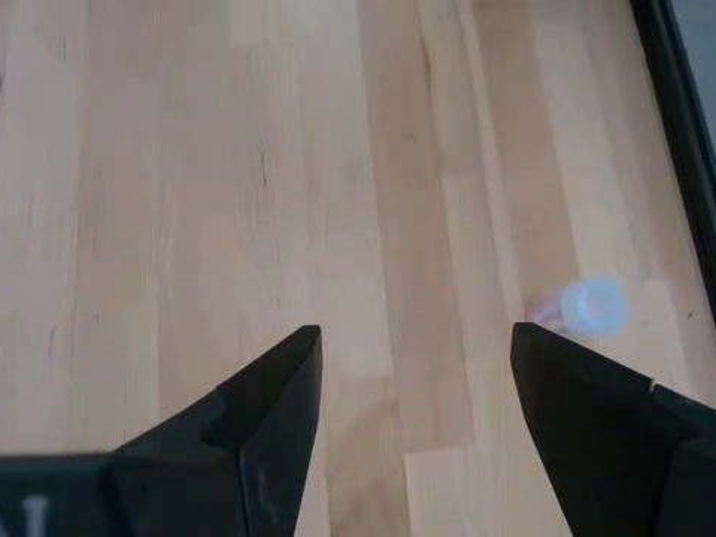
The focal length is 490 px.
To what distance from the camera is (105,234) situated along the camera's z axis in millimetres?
305

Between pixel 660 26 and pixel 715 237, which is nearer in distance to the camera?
pixel 715 237

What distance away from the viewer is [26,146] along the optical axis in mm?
312

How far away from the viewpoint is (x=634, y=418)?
0.066 meters

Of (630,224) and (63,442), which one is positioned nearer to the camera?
(63,442)

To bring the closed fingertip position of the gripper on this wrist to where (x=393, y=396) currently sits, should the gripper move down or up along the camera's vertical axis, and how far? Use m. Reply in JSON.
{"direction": "down", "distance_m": 0.061}

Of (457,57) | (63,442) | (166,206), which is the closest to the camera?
(63,442)

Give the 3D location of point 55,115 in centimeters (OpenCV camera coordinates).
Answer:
(-19.6, -9.9, 31.9)

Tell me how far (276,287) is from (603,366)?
0.803ft

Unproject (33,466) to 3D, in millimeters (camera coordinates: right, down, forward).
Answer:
(-23, 14, 36)

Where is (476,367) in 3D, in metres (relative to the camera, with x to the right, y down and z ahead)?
(0.078, 0.065, 0.314)

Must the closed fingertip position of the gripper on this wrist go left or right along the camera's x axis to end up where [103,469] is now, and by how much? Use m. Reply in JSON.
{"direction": "left", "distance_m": 0.033}

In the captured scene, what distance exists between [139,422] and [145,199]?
0.137 metres

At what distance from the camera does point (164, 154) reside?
12.69 inches

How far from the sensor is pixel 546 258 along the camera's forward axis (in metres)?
0.339

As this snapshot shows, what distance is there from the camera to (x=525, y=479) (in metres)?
0.300

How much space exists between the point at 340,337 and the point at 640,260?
0.750ft

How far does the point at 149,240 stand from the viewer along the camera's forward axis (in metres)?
0.308

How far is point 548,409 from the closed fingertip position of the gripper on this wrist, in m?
0.030

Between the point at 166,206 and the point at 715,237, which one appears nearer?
the point at 166,206

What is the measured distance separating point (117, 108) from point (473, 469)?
32.9cm

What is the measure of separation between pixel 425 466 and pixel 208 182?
8.96 inches

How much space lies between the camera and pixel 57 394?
0.918 feet

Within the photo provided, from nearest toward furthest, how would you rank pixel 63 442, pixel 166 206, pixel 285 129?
pixel 63 442
pixel 166 206
pixel 285 129

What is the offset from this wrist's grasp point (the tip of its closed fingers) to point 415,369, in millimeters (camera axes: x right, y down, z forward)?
(22, 46, 200)

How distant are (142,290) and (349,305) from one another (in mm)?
127

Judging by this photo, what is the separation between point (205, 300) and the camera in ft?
0.995
